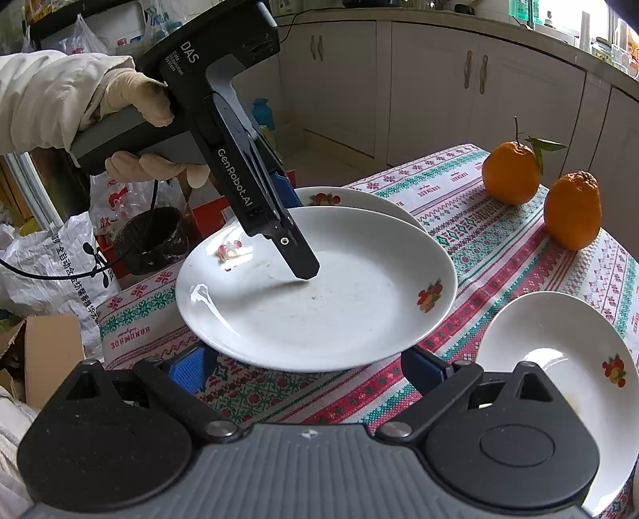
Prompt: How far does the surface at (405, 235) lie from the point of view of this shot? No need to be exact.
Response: 18 cm or so.

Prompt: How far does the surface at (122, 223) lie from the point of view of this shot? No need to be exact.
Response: 96 cm or so.

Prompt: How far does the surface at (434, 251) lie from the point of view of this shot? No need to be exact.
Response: 16 cm or so.

